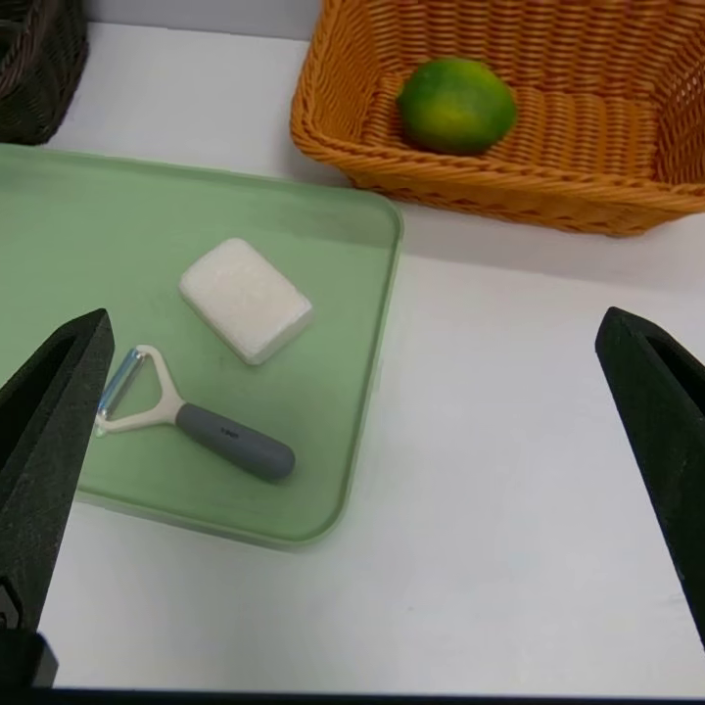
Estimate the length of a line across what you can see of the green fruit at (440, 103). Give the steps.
True size ≈ 8.4 cm
Edge pixels: (398, 97), (516, 115)
Apparent size = √((516 - 398)² + (115 - 97)²) = 119 px
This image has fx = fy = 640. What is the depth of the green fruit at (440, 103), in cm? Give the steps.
Distance from the camera = focal length · true size / apparent size = 640 · 8.4 / 119 = 45.2 cm
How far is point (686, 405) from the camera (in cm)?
9.1
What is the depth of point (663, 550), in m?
0.38
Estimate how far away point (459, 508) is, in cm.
39.9
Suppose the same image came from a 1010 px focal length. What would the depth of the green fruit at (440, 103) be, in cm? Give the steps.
Distance from the camera = focal length · true size / apparent size = 1010 · 8.4 / 119 = 71.3 cm
